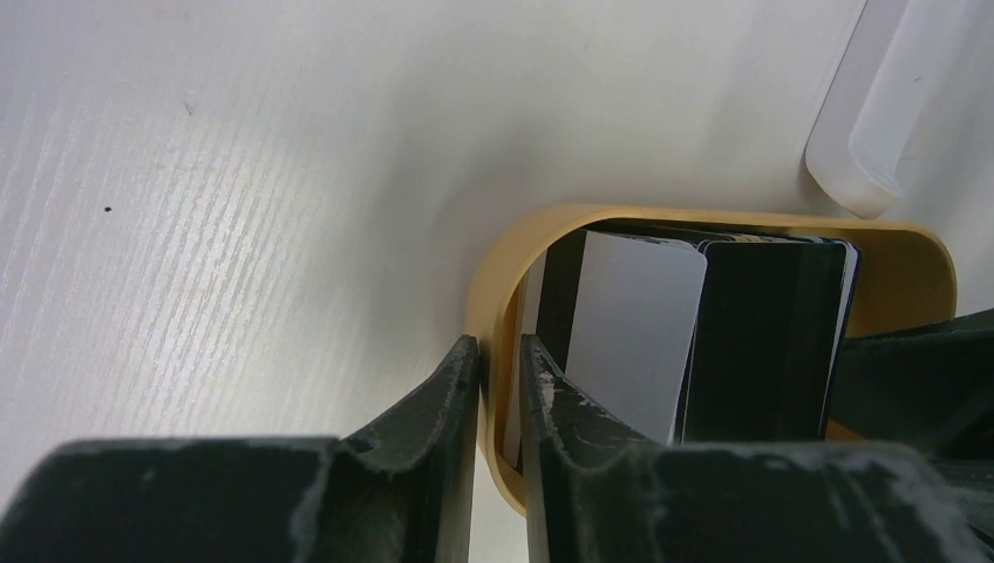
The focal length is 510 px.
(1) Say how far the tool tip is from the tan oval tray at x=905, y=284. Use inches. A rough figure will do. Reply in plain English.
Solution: The separation between the fingertips and the tan oval tray measures 7 inches.
